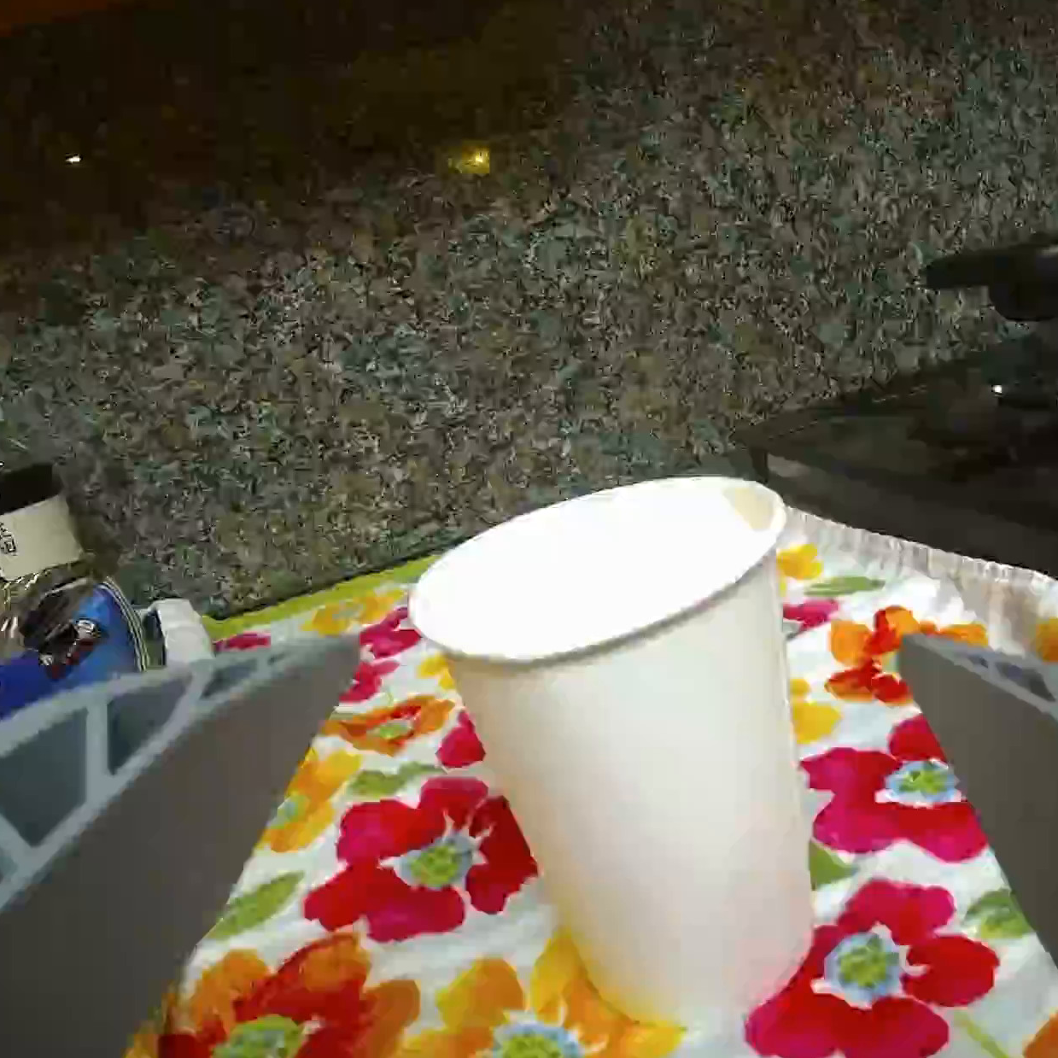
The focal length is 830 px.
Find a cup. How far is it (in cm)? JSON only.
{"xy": [606, 768], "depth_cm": 15.1}
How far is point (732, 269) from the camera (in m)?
0.709
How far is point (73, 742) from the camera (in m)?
0.075
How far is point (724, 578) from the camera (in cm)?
15.0
